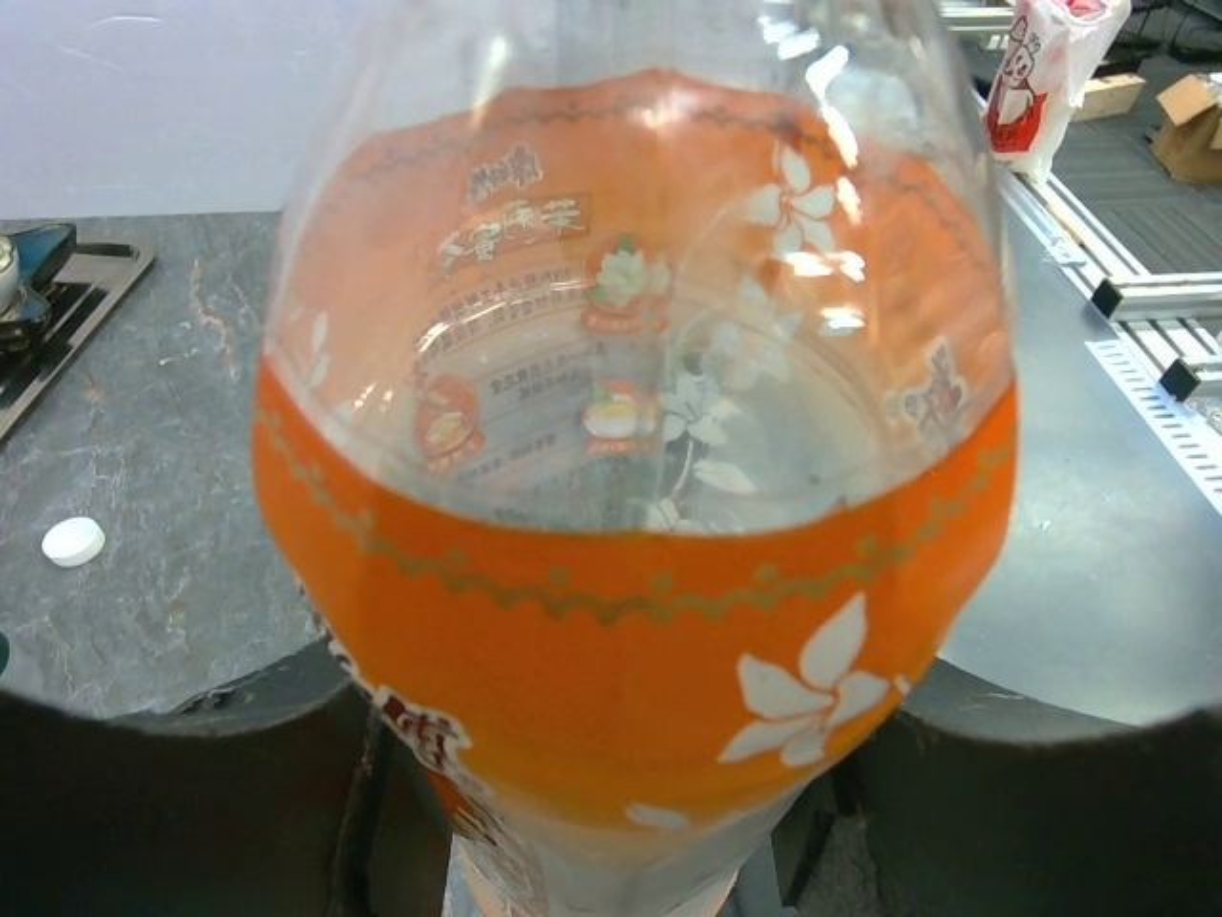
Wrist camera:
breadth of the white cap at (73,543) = 3.8 centimetres.
